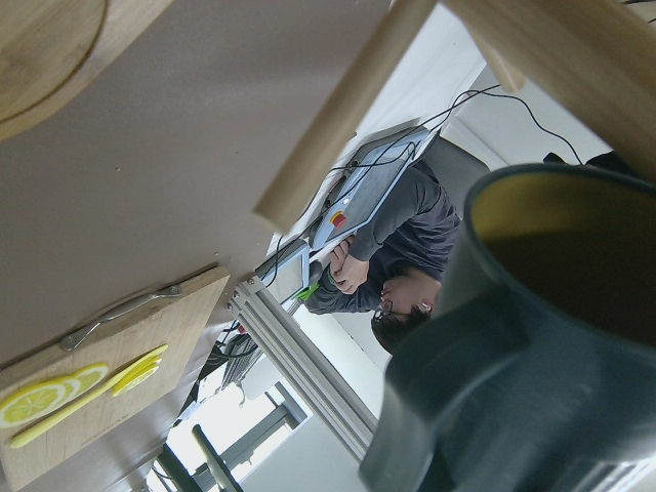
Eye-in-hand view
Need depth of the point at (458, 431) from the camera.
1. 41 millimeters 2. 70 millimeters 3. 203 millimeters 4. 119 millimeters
4
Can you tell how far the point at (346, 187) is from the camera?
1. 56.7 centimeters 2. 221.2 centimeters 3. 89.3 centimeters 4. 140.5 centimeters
3
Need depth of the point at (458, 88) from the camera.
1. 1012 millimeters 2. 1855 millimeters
1
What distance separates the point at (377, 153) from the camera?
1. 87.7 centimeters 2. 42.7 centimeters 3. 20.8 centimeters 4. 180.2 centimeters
1
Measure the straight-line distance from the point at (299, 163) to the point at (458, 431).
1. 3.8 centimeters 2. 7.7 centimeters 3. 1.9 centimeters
2
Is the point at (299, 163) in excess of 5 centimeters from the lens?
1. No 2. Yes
2
